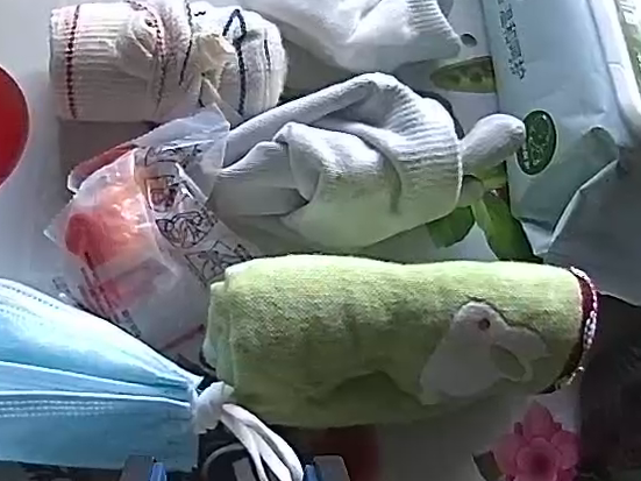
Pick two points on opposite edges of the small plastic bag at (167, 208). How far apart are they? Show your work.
True size: about 7.1 cm
Edges: (107, 318), (219, 115)
Size in the image = sqrt((219 - 107)^2 + (318 - 115)^2) = 232 px
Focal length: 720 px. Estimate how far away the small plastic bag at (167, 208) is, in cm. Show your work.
Depth = focal length * true size / size in the image = 720 * 7.1 / 232 = 22.0 cm
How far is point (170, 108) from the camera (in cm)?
22.8
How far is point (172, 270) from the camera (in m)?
0.212
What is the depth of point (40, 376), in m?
0.192
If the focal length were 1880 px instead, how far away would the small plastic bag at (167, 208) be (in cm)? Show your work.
Depth = focal length * true size / size in the image = 1880 * 7.1 / 232 = 57.5 cm
